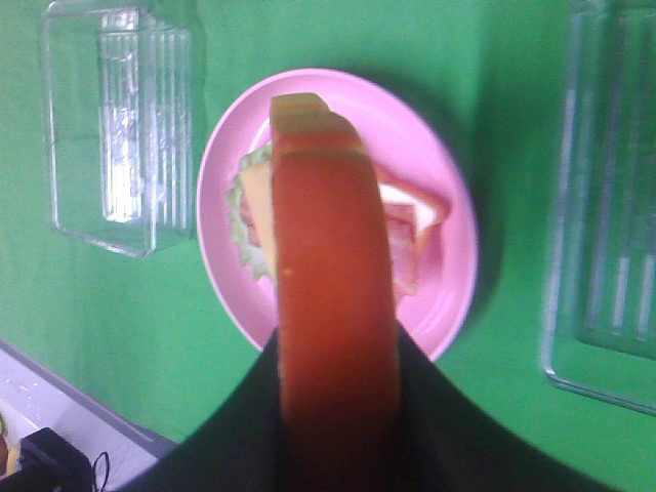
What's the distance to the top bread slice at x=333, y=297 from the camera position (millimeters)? 75 millimeters.
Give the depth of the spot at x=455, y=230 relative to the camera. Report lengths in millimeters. 301 millimeters.
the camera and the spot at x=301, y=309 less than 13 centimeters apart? Yes.
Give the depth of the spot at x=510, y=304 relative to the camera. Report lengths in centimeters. 30.1 centimeters.
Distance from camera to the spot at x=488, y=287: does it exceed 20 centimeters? Yes.
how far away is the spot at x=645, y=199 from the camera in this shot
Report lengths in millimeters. 259 millimeters.
